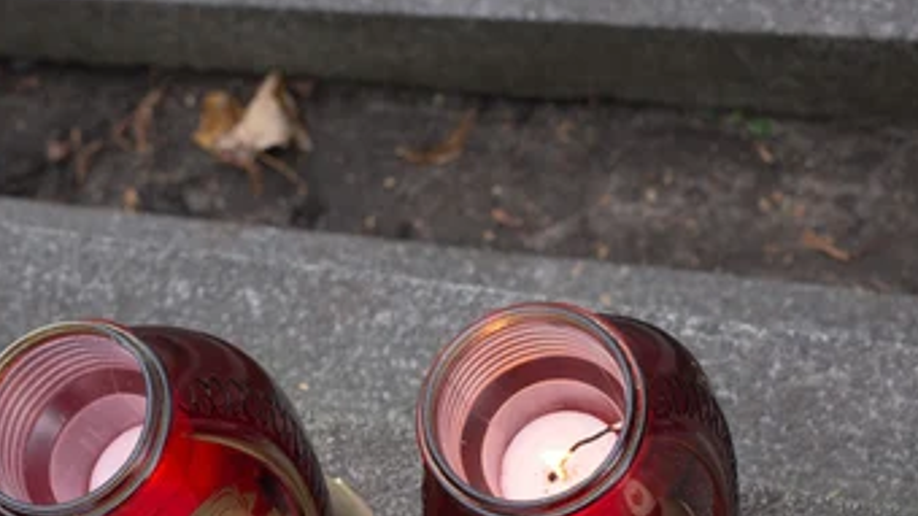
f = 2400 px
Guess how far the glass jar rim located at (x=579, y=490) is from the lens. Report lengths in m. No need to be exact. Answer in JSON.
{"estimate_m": 0.85}
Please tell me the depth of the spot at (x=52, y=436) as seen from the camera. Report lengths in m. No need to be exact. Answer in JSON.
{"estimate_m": 0.95}
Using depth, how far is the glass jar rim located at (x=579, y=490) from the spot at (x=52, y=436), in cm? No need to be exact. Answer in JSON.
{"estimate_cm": 22}
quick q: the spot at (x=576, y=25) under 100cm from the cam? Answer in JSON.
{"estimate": false}
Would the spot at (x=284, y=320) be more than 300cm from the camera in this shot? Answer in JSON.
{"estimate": false}
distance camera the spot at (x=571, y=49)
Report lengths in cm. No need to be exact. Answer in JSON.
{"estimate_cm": 139}
